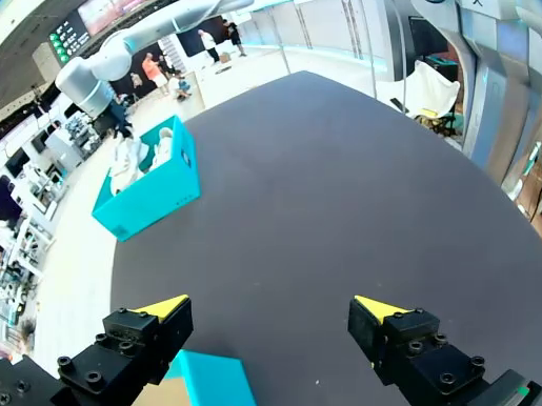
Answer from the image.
### How far does the camera sit from the spot at pixel column 379, row 146? Roughly is fine.
around 49 cm

### Depth check: is the spot at pixel column 93, row 224 in front of the spot at pixel column 254, row 41 from the camera's point of view?
yes

### Give the depth of the spot at pixel column 106, row 128 relative to the camera. Roughly is fine.
around 54 cm

### Assess if the spot at pixel column 91, row 195 is at a larger distance from the camera than the spot at pixel column 194, row 40.
no

### what's the real distance the spot at pixel column 194, row 40 to the spot at pixel column 254, row 41
Roughly is fine.
around 199 cm

### What's the distance from my viewpoint to the spot at pixel column 309, row 346? Roughly is fine.
around 27 cm

### How far is the spot at pixel column 379, row 146 away from the spot at pixel column 309, row 346? Roughly is fine.
around 46 cm

